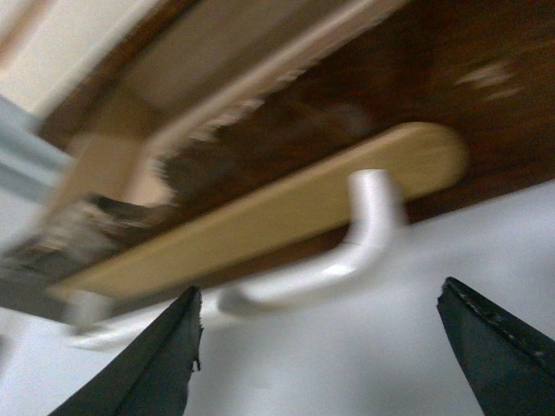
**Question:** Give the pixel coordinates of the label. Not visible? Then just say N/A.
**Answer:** N/A

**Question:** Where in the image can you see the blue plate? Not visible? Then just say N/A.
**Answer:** N/A

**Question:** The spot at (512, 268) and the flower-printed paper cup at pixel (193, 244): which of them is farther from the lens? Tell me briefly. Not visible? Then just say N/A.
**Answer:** N/A

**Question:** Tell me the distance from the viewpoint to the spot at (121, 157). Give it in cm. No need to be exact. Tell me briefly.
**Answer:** Somewhere near 30 centimetres.

